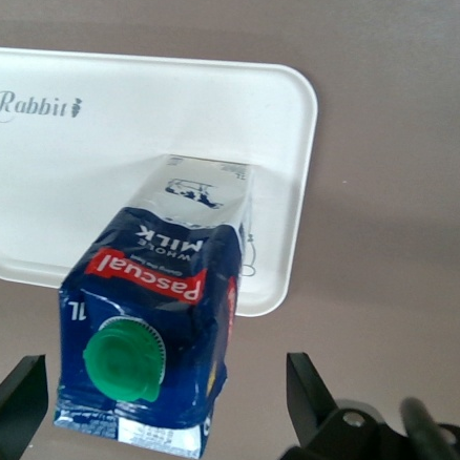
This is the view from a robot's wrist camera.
Prompt: The green cap — depth?
Response: 16.2 centimetres

Prompt: I'm about to grab the green cap. How wide is it?
Response: 3.3 centimetres

